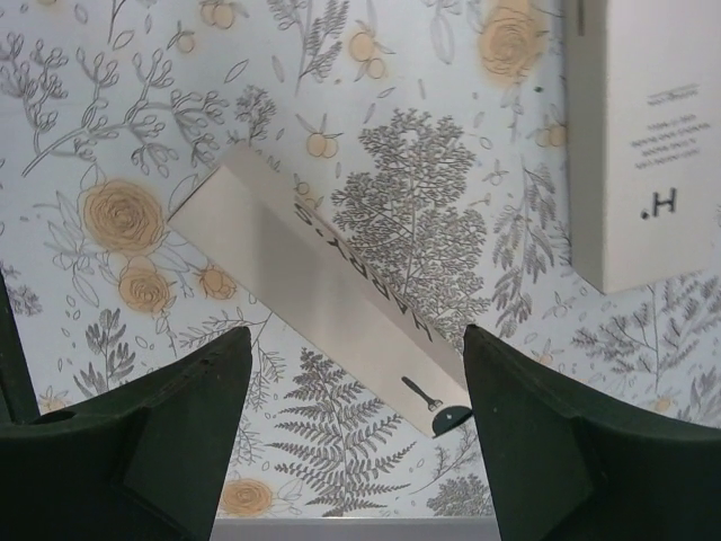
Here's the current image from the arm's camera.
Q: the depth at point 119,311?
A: 24.2 centimetres
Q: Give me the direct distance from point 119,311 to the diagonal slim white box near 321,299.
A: 13.0 centimetres
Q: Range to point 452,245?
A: 24.2 centimetres
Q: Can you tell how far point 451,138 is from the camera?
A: 21.6 centimetres
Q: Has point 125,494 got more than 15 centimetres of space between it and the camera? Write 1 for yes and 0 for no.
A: 0
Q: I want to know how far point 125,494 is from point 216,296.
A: 18.1 centimetres
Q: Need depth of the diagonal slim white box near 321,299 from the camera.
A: 18.6 centimetres
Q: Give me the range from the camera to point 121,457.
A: 6.8 centimetres
